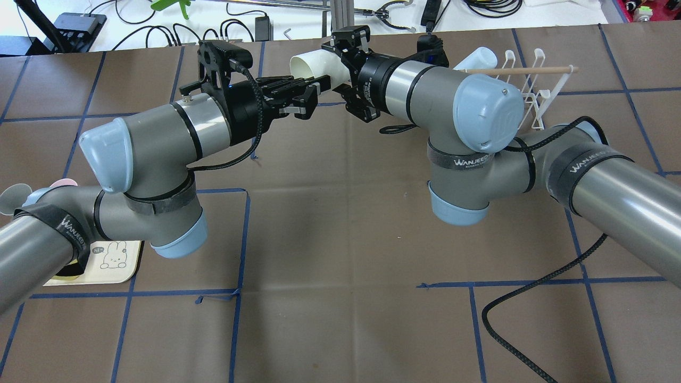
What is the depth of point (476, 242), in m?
0.81
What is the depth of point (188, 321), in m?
0.77
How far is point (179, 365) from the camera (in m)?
0.74
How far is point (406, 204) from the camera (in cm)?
86.0
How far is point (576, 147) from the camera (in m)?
0.43
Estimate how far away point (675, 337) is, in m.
0.72
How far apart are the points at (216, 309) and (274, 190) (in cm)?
29.1
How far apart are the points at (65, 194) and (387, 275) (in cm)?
58.0
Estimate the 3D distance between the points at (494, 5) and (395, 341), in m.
1.09
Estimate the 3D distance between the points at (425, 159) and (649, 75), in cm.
64.3
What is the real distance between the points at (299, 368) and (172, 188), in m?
0.46
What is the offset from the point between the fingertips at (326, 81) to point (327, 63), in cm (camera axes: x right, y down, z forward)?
0.2, -2.5, -0.6
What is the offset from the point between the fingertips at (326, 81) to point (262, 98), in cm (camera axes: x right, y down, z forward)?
-7.8, 5.1, -9.8
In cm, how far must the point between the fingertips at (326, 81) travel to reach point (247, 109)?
16.0
